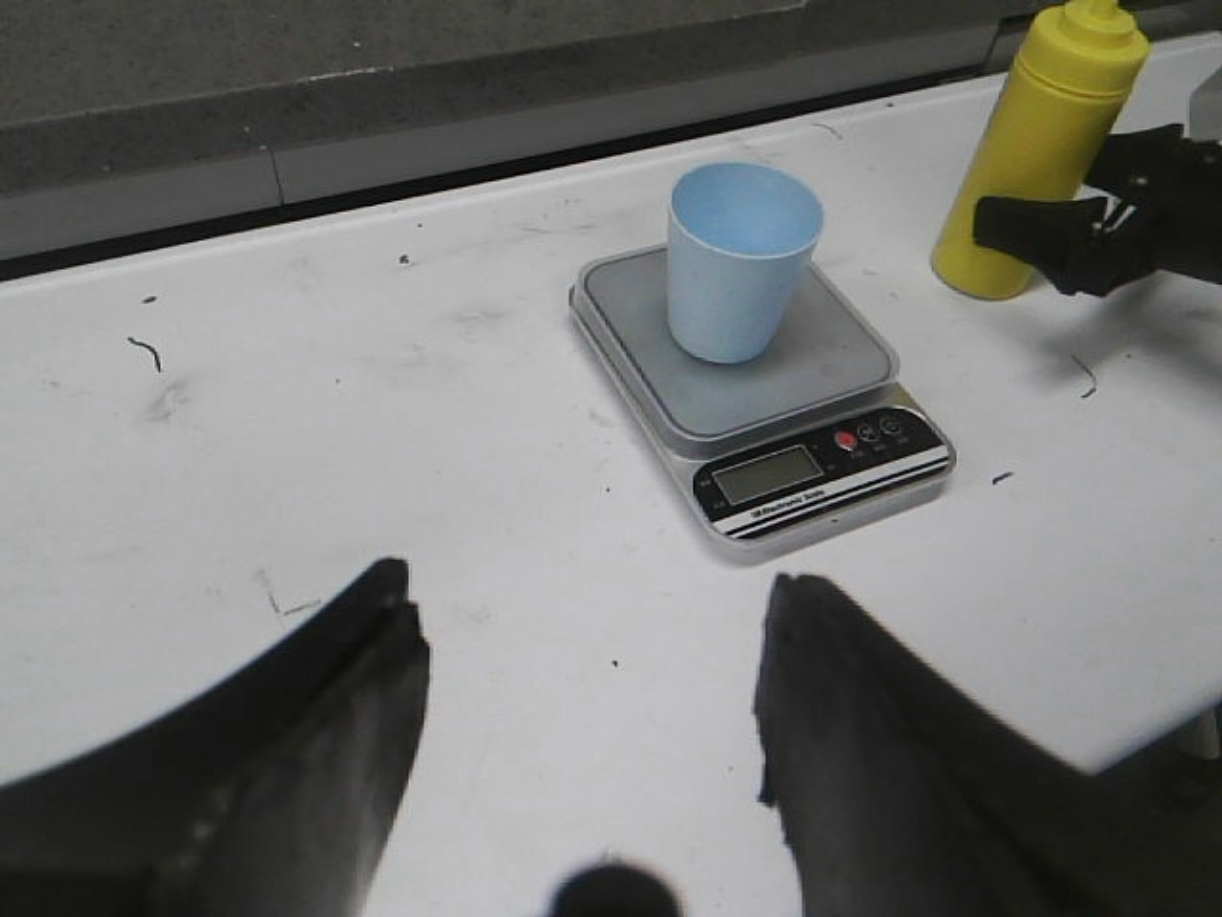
If someone looked at this image through the back of the sheet, on which side of the bottle at pixel column 1083, row 52 would they see the cup at pixel column 745, row 218, right or left?
right
To have a horizontal scan of the image reach the bottle at pixel column 1083, row 52 before the cup at pixel column 745, row 218, should it begin at the right or left edge?
right
